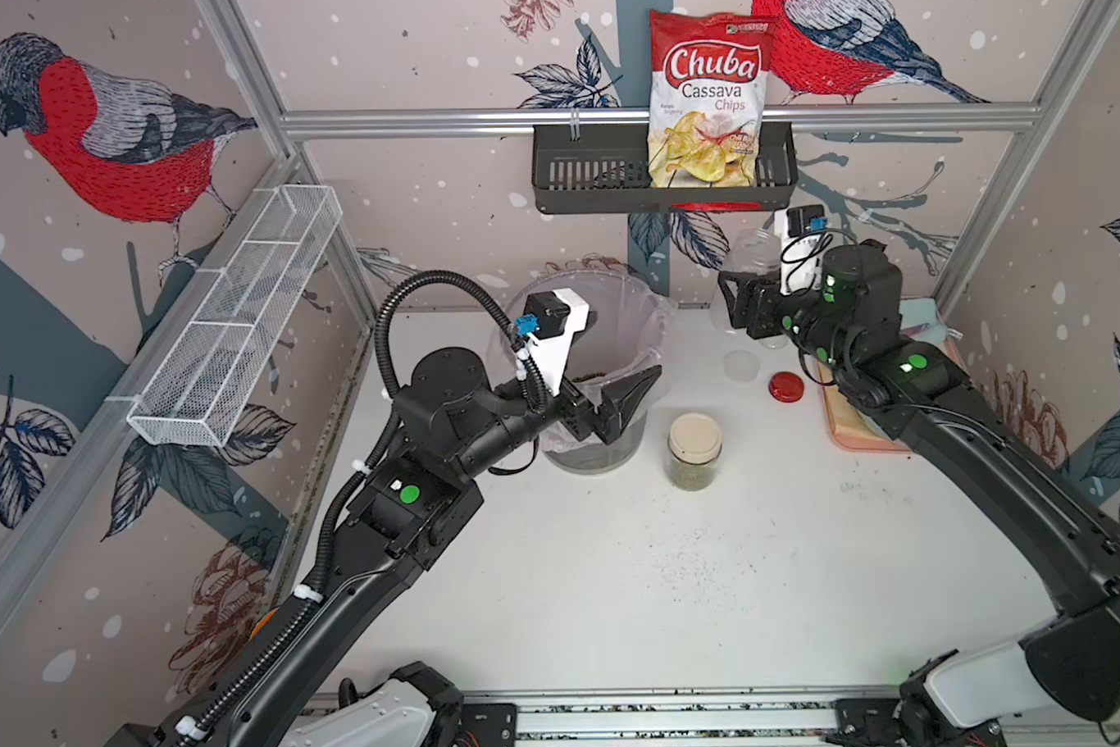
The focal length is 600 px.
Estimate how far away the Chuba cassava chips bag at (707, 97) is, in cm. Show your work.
Edge pixels: (647, 97), (767, 97)
Real span ~ 17.7 cm
Span in pixels = 767 - 647 = 120 px
Depth = focal length * real span / span in pixels = 600 * 17.7 / 120 = 88.5 cm
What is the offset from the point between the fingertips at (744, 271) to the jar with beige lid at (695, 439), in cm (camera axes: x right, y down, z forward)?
-4.1, 23.2, 16.4
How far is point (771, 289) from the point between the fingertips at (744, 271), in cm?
10.8
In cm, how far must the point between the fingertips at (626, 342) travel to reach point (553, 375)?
10.8
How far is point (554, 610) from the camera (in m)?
0.86
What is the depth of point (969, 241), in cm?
114.8
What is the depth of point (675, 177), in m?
0.91
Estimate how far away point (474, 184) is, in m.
1.08
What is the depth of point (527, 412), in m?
0.54
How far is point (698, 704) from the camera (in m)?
0.78
